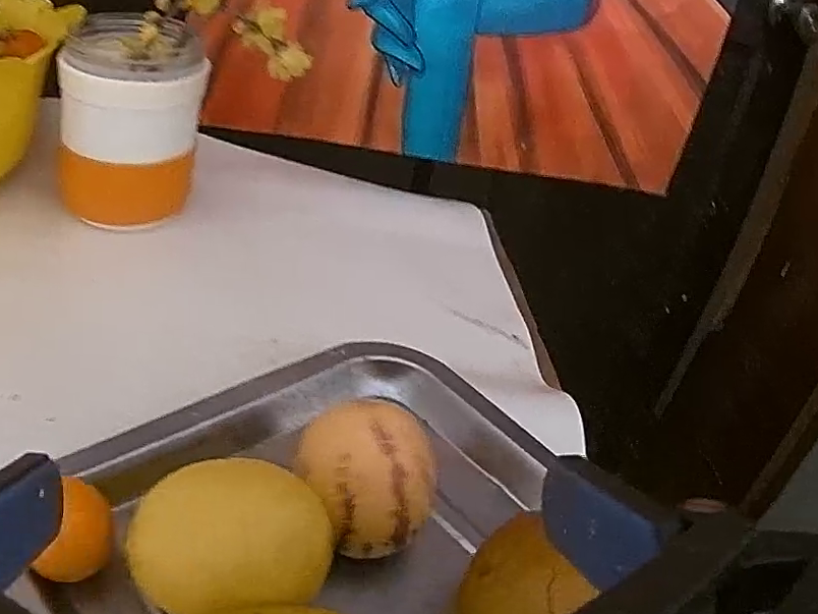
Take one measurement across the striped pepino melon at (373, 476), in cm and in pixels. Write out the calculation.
Physical size ~ 5.1 cm
Edges: (336, 407), (408, 540)
Apparent size = sqrt((408 - 336)**2 + (540 - 407)**2) = 151 px
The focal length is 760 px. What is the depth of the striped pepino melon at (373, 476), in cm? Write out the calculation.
Distance from the camera = focal length * physical size / apparent size = 760 * 5.1 / 151 = 25.7 cm
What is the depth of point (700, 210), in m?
0.88
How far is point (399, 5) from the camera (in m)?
0.72
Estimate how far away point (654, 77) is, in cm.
77.5
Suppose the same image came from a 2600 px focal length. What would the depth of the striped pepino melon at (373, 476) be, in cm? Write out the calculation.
Distance from the camera = focal length * physical size / apparent size = 2600 * 5.1 / 151 = 87.8 cm
